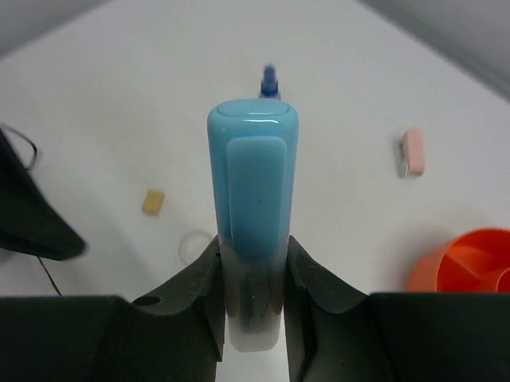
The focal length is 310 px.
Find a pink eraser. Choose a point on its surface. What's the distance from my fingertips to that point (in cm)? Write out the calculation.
Where the fingertips would meet: at (254, 242), depth ≈ 14.9 cm
Pink eraser: at (412, 151), depth ≈ 43.1 cm
Forward = object depth − fingertip depth = 43.1 − 14.9 = 28.2 cm
Right of the fingertips ≈ 21.4 cm
Down from the fingertips ≈ -8.1 cm
Distance = √(forward² + right² + down²) = √(28.2² + 21.4² + (-8.1)²) = 36.3 cm
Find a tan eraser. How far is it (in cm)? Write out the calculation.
Pixel: (153, 201)
Opposite edges: (149, 214), (157, 190)
Size in pixels = √((157 − 149)² + (214 − 190)²) = 25 px
Physical size ≈ 3.4 cm
Depth = focal length × physical size / size in pixels = 310 × 3.4 / 25 = 42.2 cm
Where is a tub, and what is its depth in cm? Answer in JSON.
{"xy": [470, 263], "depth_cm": 35.9}
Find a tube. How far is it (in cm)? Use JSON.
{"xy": [253, 215], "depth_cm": 9.4}
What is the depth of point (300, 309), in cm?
7.6
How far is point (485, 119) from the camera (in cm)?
48.7
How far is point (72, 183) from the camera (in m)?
0.46
